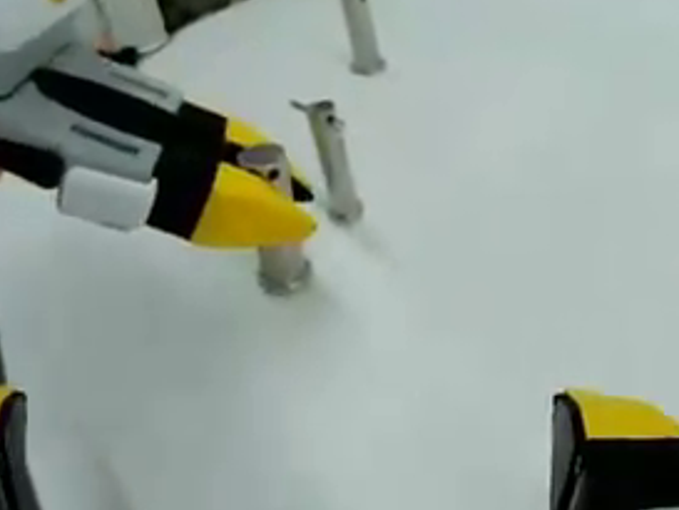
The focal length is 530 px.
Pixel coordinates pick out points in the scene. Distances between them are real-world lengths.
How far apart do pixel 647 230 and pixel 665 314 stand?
0.048 m

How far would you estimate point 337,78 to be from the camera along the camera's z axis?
376 millimetres

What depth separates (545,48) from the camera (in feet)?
1.151

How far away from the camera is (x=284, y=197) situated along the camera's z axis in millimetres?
199

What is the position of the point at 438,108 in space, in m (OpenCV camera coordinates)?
(0.064, -0.091, 0.321)

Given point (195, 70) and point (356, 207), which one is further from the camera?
point (195, 70)

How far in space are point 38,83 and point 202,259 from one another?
12.3cm

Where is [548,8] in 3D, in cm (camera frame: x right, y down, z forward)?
(19.0, -20.5, 40.0)

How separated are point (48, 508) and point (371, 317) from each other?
0.155 metres

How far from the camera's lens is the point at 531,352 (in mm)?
190

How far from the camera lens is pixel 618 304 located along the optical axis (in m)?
0.194

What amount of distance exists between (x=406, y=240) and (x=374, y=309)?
0.139ft

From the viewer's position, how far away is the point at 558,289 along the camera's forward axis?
0.678 feet

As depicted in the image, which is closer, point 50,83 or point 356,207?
point 50,83

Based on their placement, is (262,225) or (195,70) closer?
(262,225)

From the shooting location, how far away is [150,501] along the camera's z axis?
171 mm

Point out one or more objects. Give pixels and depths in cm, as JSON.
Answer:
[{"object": "pins", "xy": [284, 269], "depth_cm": 23.0}]

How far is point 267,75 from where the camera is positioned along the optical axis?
404 millimetres
